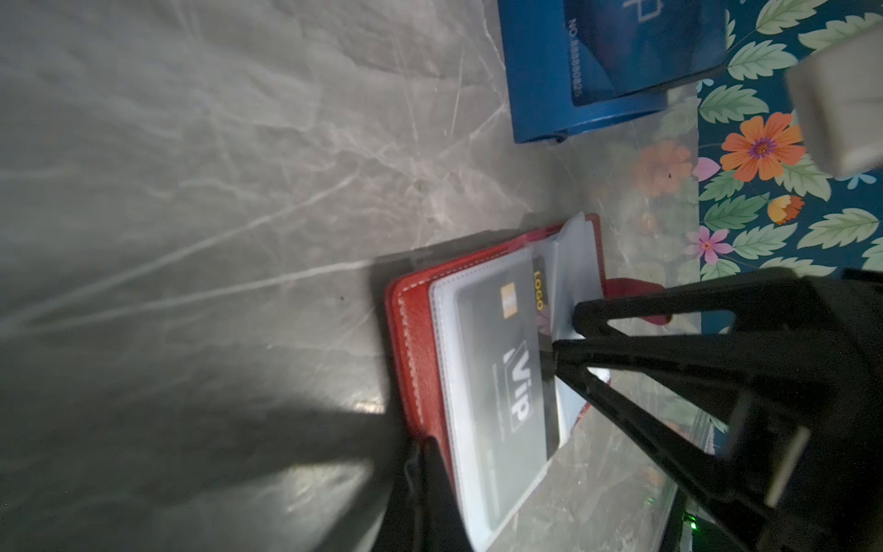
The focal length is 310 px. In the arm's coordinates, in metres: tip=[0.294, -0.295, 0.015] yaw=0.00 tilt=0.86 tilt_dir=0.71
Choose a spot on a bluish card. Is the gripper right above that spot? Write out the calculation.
Bluish card: at (621, 47)
Going straight down, the gripper lands at: (418, 444)
Error right in the image: about 0.066 m
Error up in the image: about 0.133 m
Image right, in the arm's axes = (cos(yaw), sin(yaw)) = (cos(0.00), sin(0.00)) = (1.000, 0.000)
Image up, in the arm's axes = (-sin(yaw), cos(yaw)) = (0.000, 1.000)
Move = error right * image right + error up * image up = 0.066 * (1.000, 0.000) + 0.133 * (0.000, 1.000) = (0.066, 0.133) m
Goal = tip + move = (0.294, -0.295) + (0.066, 0.133) = (0.360, -0.162) m
Length of the move = sqrt(0.066^2 + 0.133^2) = 0.148 m
Lined up (within 0.02 m)? 0.148 >= 0.02, so no
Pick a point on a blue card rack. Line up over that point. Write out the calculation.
Blue card rack: at (572, 114)
Going straight down, the gripper lands at: (418, 444)
Error right in the image: about 0.058 m
Error up in the image: about 0.112 m
Image right, in the arm's axes = (cos(yaw), sin(yaw)) = (cos(0.00), sin(0.00)) = (1.000, 0.000)
Image up, in the arm's axes = (-sin(yaw), cos(yaw)) = (0.000, 1.000)
Move = error right * image right + error up * image up = 0.058 * (1.000, 0.000) + 0.112 * (0.000, 1.000) = (0.058, 0.112) m
Goal = tip + move = (0.294, -0.295) + (0.058, 0.112) = (0.352, -0.183) m
Length of the move = sqrt(0.058^2 + 0.112^2) = 0.126 m
Lined up already (within 0.02 m)? 0.126 >= 0.02, so no
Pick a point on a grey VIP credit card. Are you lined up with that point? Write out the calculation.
Grey VIP credit card: at (506, 364)
Going straight down, the gripper lands at: (418, 444)
Error right in the image: about 0.035 m
Error up in the image: about 0.021 m
Image right, in the arm's axes = (cos(yaw), sin(yaw)) = (cos(0.00), sin(0.00)) = (1.000, 0.000)
Image up, in the arm's axes = (-sin(yaw), cos(yaw)) = (0.000, 1.000)
Move = error right * image right + error up * image up = 0.035 * (1.000, 0.000) + 0.021 * (0.000, 1.000) = (0.035, 0.021) m
Goal = tip + move = (0.294, -0.295) + (0.035, 0.021) = (0.329, -0.274) m
Length of the move = sqrt(0.035^2 + 0.021^2) = 0.041 m
Lined up (within 0.02 m)? 0.041 >= 0.02, so no
